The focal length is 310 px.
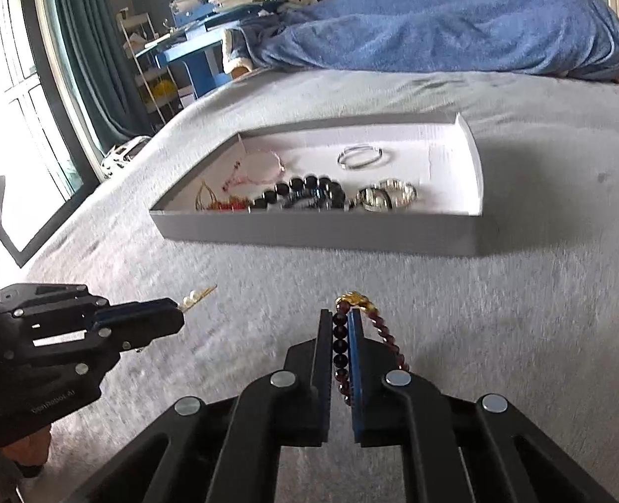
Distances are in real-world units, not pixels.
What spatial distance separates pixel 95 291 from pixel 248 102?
60.4 cm

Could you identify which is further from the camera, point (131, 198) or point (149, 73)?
point (149, 73)

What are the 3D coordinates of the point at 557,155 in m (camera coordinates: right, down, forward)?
(0.282, -0.111, 0.254)

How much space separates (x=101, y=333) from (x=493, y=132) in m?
0.44

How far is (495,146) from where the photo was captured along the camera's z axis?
0.960 ft

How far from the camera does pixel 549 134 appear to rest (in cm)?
29.4

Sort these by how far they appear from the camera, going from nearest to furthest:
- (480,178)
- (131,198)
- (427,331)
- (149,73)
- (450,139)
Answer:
(427,331), (480,178), (450,139), (131,198), (149,73)

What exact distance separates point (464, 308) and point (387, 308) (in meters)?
0.05

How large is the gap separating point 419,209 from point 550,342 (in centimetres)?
14.4

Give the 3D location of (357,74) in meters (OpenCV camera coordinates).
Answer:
(0.125, -0.488, 0.739)

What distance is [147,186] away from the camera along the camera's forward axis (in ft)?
1.42

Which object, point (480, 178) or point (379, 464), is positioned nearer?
point (379, 464)

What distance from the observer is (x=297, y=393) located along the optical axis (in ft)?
0.25

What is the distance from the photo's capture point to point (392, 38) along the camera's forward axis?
735 millimetres

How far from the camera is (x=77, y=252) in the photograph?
33.9 centimetres

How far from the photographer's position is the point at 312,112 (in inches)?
20.11

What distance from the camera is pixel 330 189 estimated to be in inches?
10.57
